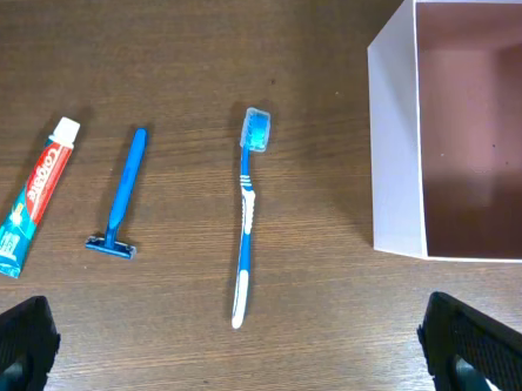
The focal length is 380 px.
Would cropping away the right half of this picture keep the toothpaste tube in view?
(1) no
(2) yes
(2)
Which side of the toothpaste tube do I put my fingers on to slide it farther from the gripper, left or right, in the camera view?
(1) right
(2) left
(1)
